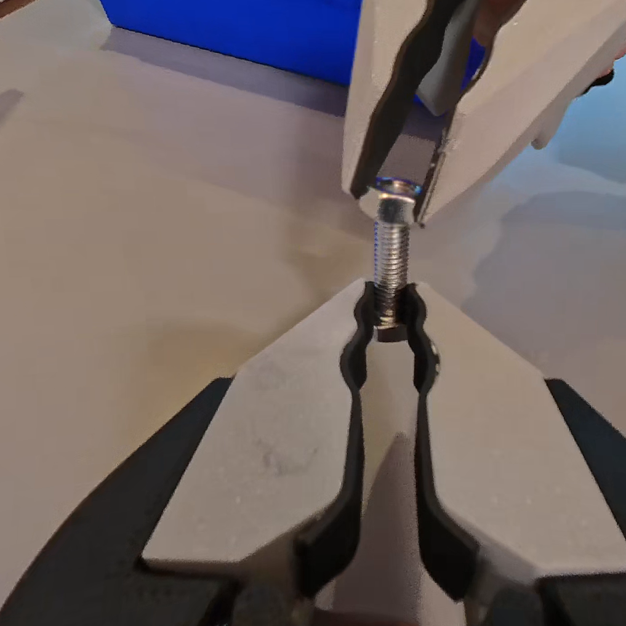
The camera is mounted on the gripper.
1. What's the camera depth reading for the nut at column 395, row 186?
About 4.9 inches.
2. What's the camera depth reading for the silver bolt at column 392, row 252?
About 5.0 inches.
3. What's the camera depth reading for the surface at column 206, row 605?
About 2.4 inches.
4. What's the camera depth reading for the grey table at column 56, row 252?
About 10.2 inches.
5. What's the camera depth reading for the surface at column 106, row 179?
About 11.4 inches.
6. What's the camera depth reading for the surface at column 553, row 199?
About 10.3 inches.
7. Is the surface at column 6, row 23 farther from the camera than the surface at column 504, row 245, or is it the other way around?
The surface at column 6, row 23.
8. depth of the surface at column 216, row 226
About 10.4 inches.
